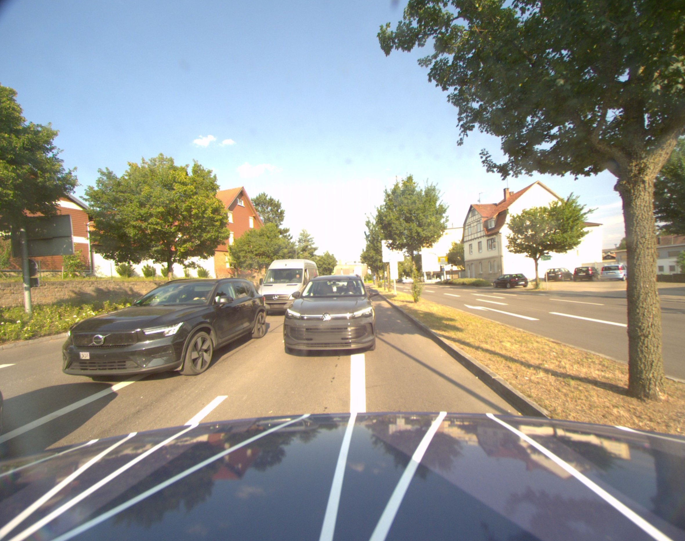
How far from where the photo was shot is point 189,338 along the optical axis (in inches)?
167

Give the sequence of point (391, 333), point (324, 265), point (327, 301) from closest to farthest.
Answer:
point (327, 301) → point (391, 333) → point (324, 265)

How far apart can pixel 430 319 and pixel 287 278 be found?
30.9 feet

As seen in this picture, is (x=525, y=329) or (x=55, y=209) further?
(x=55, y=209)

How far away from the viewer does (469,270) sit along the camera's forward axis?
1641 inches

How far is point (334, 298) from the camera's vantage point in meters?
6.51

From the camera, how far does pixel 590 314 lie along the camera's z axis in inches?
375

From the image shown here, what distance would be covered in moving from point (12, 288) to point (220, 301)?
18.0m

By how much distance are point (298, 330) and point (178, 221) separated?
46.9ft

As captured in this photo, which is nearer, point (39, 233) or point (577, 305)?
point (39, 233)

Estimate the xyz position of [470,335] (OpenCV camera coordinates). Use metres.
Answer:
(3.23, 1.63, 6.44)

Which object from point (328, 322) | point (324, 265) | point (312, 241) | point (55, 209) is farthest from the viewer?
point (312, 241)

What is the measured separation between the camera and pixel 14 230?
8872 millimetres

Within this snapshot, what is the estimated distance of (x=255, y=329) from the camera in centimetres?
679

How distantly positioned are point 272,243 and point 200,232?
9.08 meters

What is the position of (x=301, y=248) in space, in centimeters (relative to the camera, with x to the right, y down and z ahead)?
(-782, -415, 5219)

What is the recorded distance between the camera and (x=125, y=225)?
13777mm

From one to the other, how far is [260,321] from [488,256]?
118ft

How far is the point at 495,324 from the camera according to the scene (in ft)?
27.1

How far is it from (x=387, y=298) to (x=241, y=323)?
1365 centimetres

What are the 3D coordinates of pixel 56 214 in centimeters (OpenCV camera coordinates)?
(-991, -191, 975)

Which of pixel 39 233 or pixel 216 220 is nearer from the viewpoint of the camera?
pixel 39 233

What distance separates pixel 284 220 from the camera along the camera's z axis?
148 ft
